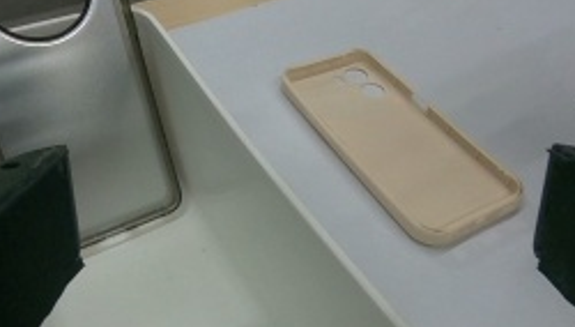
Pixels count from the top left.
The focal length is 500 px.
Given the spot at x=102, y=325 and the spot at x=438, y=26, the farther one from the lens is the spot at x=438, y=26.
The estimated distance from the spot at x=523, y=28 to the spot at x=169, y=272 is 382 mm.
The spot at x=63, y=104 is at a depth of 238 mm.
